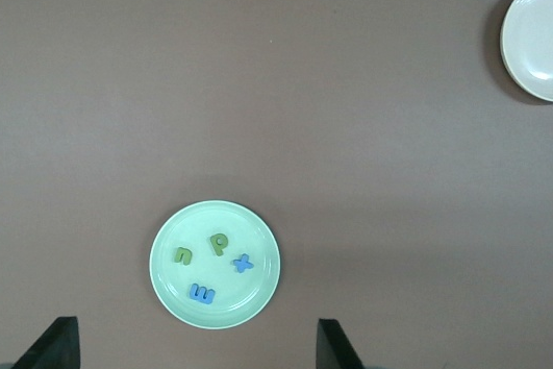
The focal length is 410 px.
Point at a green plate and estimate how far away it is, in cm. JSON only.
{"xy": [214, 254], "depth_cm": 63.7}
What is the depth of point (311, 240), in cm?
64.4
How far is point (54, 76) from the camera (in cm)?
62.0
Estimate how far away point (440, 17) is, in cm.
63.1
